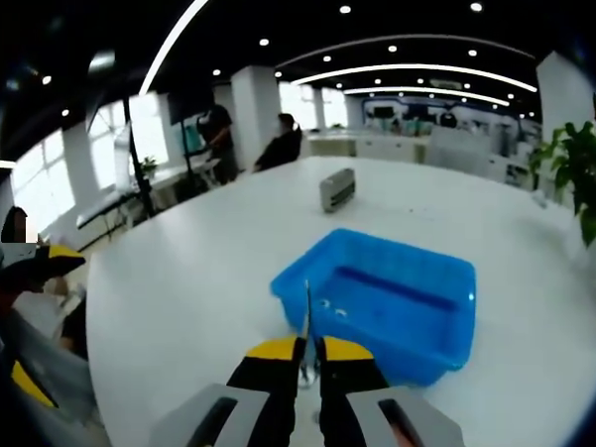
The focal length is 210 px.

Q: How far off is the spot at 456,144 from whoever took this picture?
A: 1.031 m, roughly.
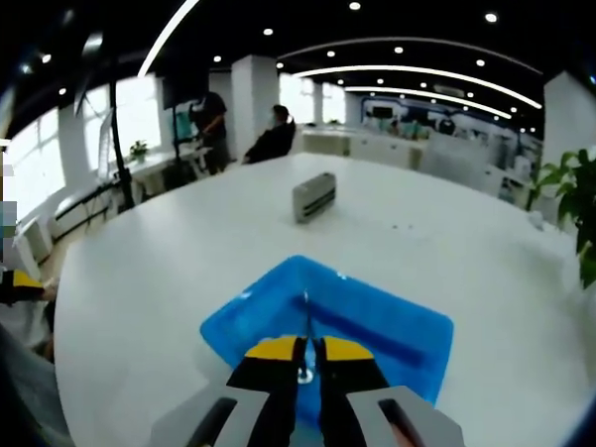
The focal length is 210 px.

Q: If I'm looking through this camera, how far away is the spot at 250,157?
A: 1.862 m.
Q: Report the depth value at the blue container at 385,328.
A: Close to 0.164 m.
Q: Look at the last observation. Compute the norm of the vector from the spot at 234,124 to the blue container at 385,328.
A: Somewhere around 4.025 m.
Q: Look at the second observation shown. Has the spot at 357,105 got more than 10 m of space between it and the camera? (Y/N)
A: N
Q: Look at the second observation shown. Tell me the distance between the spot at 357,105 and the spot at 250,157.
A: Estimated: 4.693 m.
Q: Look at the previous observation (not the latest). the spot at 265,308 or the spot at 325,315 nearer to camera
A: The spot at 325,315 is nearer.
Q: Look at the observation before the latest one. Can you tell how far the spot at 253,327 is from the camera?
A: The spot at 253,327 sits about 0.195 m away.
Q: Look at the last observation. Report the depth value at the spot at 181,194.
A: Roughly 0.593 m.
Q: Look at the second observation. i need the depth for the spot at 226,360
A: 0.115 m.
